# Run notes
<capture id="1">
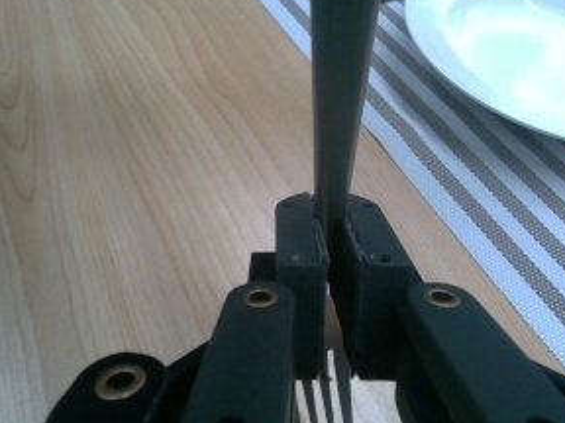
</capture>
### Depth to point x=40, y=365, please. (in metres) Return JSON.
{"value_m": 0.18}

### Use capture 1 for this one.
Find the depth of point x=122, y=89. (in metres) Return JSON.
{"value_m": 0.28}

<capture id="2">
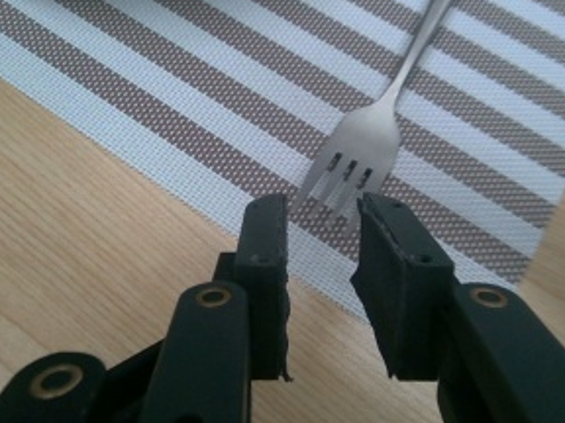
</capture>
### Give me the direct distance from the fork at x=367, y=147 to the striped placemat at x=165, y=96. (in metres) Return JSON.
{"value_m": 0.08}

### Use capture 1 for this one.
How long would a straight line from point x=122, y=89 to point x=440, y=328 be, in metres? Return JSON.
{"value_m": 0.27}

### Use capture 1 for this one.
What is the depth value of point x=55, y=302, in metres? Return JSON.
{"value_m": 0.20}

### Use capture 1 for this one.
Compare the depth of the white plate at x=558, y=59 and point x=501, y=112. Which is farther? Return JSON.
{"value": "white plate at x=558, y=59"}

